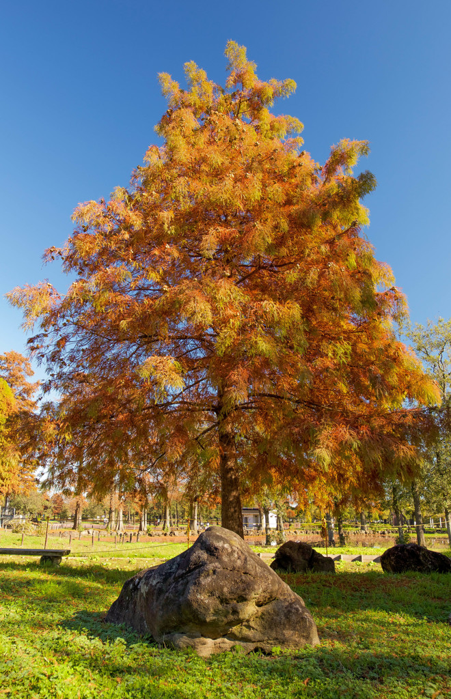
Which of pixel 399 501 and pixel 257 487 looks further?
pixel 399 501

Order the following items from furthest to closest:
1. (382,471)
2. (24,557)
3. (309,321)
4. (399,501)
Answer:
(399,501)
(24,557)
(309,321)
(382,471)

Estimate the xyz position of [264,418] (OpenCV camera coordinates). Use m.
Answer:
(0.74, 1.29, 8.14)

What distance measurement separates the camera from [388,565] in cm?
988

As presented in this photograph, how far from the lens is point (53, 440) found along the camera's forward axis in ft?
26.2

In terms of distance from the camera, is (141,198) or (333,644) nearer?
(333,644)

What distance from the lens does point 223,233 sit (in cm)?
766

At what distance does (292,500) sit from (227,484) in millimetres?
1862

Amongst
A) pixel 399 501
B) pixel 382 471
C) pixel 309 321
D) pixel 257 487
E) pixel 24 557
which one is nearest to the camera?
pixel 382 471

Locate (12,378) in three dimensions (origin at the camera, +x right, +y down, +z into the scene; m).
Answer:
(-14.00, 1.91, 28.48)

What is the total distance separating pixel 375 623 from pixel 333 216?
248 inches

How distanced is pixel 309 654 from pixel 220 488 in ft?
18.7

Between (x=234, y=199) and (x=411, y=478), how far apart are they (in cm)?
524

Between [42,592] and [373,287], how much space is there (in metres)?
6.96

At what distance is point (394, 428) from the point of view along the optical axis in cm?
631

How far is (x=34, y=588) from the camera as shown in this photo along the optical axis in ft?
21.6

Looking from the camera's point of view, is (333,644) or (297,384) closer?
(333,644)

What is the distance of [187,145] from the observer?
871cm

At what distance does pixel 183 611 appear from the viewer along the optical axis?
13.8 ft

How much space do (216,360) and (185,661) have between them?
4157 mm

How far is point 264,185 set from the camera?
8234mm

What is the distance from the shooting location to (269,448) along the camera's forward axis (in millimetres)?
7191

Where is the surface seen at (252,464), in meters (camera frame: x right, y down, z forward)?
(0.51, 2.17, 8.18)
